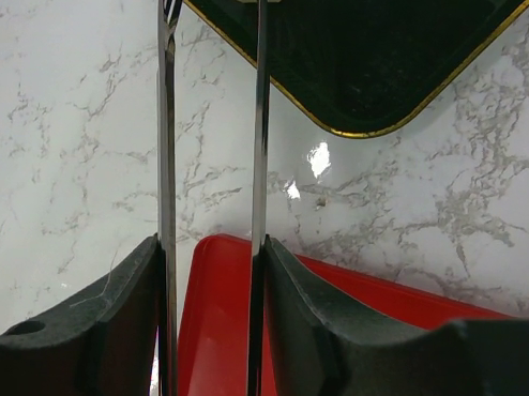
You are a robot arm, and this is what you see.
how far do I still have to push forward to be even with the green tray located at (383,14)
Answer in cm. Roughly is fine. Write numbers in words.
Eleven centimetres
What's the sideways correction so the jaws line up with the green tray in cm? Roughly is fine. Write numbers in words.
Right eight centimetres
